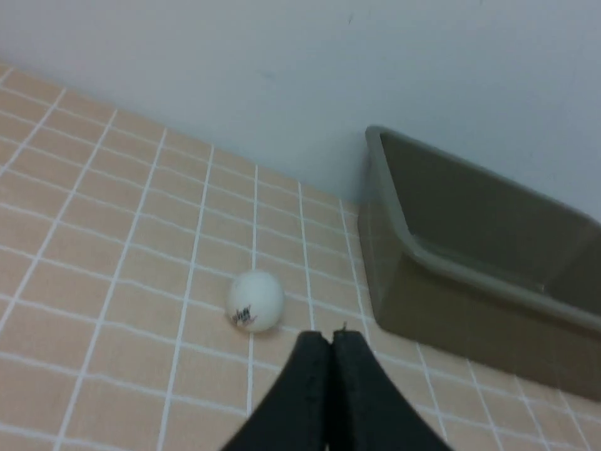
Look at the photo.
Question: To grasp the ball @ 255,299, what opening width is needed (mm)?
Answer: 39 mm

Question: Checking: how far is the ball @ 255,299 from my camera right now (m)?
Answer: 0.368 m

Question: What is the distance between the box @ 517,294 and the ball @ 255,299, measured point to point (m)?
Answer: 0.184 m

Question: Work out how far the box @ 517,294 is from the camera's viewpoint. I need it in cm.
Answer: 40.1 cm

